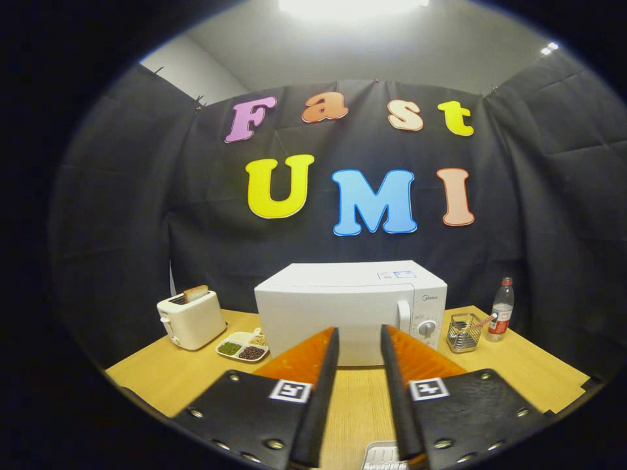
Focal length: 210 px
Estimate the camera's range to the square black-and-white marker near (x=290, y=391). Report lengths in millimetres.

64mm.

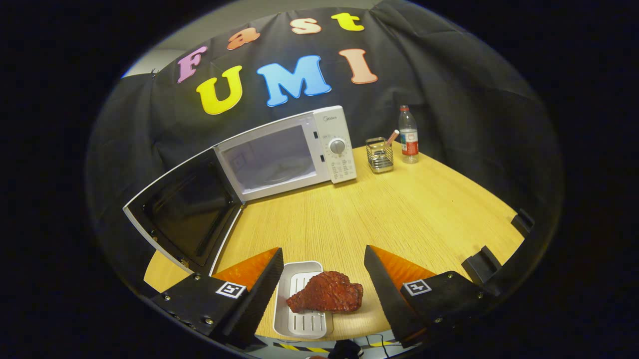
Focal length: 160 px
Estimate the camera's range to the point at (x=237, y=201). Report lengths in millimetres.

466mm.

